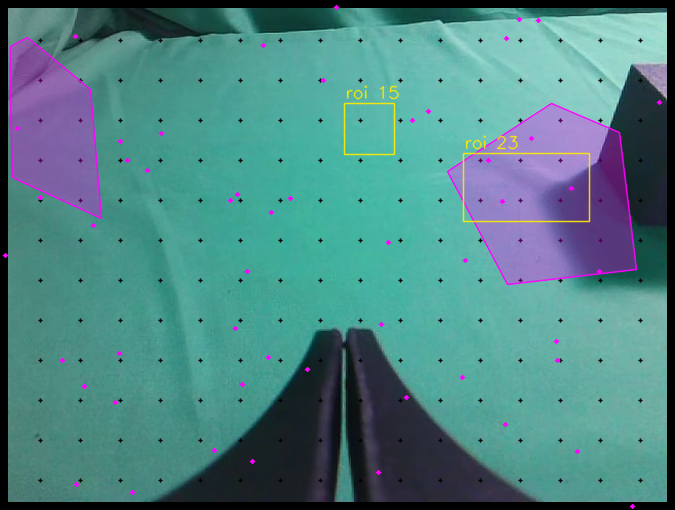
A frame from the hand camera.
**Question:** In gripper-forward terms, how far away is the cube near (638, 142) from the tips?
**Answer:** About 23.2 cm.

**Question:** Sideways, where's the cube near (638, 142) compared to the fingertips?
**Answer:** 19.1 cm right.

